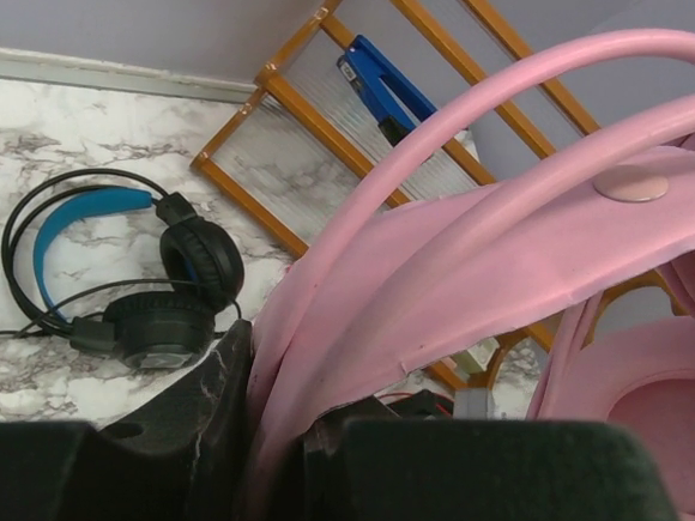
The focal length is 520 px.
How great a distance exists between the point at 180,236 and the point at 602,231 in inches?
17.65

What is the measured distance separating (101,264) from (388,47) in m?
0.401

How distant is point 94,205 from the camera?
506 mm

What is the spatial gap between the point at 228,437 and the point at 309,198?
24.59 inches

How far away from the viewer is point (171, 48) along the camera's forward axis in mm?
599

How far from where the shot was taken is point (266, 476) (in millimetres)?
84

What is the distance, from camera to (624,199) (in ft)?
0.316

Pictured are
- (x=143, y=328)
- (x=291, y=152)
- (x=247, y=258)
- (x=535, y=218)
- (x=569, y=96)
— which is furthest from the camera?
(x=291, y=152)

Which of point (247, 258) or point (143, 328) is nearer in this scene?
point (143, 328)

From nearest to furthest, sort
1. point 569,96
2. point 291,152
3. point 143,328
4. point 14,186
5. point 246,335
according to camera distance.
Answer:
point 246,335, point 143,328, point 14,186, point 569,96, point 291,152

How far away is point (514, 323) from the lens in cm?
8.7

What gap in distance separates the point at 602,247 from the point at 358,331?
0.044 metres

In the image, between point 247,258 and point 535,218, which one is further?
point 247,258

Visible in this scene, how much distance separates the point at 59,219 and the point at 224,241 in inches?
6.43

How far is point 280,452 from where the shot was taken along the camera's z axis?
0.083 m

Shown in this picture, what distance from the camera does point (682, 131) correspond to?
83 mm

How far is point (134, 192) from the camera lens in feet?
1.705

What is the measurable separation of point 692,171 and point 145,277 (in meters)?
0.526

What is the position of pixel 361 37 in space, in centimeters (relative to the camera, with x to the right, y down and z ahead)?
(1.4, -24.2, 56.7)

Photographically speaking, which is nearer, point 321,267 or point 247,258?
point 321,267

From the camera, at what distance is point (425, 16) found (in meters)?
0.452

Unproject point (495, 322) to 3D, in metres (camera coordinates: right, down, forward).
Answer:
(0.024, 0.010, 0.086)

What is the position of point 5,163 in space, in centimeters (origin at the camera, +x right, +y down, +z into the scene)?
(-34.7, -9.9, 49.5)
